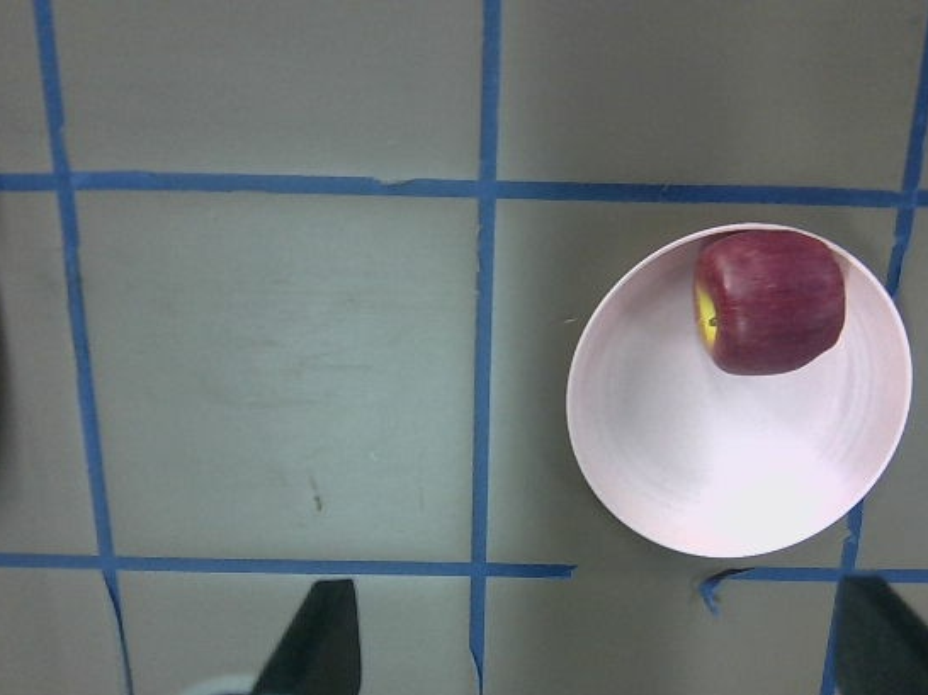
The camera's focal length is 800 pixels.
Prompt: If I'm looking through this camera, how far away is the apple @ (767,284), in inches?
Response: The camera is 15.3 inches from the apple @ (767,284).

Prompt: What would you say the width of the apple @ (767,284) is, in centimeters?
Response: My estimate is 7.4 centimeters.

